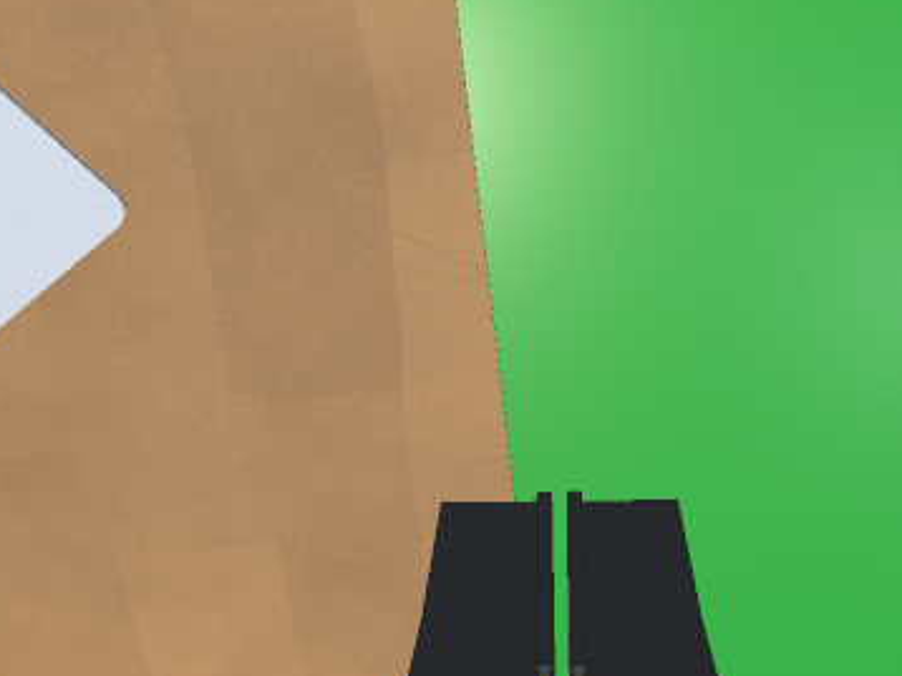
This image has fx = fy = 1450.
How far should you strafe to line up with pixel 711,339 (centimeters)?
Right 2.2 cm
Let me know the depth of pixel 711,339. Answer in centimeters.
About 19.6 cm
